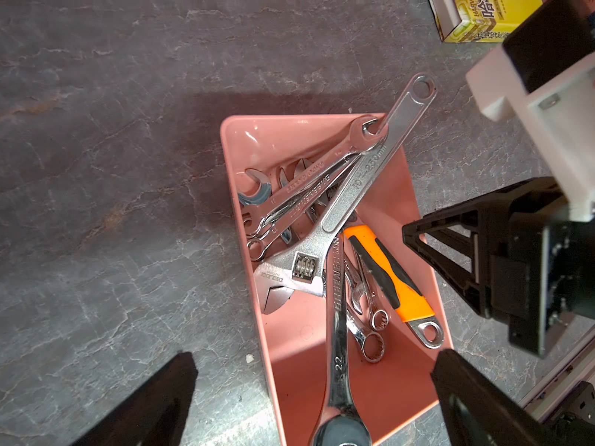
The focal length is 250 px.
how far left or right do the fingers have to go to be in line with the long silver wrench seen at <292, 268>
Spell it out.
Left twenty-one millimetres

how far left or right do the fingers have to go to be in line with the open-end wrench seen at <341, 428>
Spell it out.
Right seventeen millimetres

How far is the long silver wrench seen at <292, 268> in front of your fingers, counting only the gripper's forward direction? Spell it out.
One hundred twenty-two millimetres

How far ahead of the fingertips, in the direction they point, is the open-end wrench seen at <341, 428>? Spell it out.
Twenty-five millimetres

